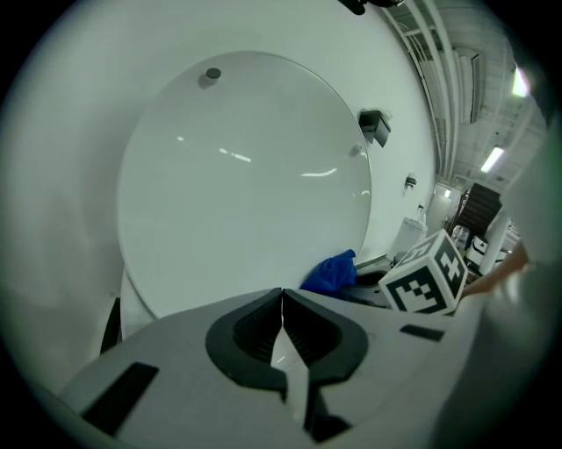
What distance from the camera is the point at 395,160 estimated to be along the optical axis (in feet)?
2.700

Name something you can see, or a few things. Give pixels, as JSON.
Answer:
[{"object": "raised lid", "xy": [236, 174]}]

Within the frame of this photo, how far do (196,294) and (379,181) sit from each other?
112.1 centimetres

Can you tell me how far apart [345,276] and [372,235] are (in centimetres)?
113.3

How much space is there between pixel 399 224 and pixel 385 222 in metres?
0.613

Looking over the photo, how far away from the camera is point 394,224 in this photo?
1331mm

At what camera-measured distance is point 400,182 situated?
1018mm

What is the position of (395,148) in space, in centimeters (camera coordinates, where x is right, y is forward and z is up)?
(90.3, 76.3, 60.1)

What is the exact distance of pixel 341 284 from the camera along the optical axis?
216 millimetres

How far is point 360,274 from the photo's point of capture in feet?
0.743

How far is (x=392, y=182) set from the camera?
2.990 ft

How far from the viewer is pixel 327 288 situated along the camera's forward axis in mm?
213

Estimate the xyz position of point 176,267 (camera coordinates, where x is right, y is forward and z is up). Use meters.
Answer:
(-0.114, 0.120, -0.048)

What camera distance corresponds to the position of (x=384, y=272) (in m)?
0.191
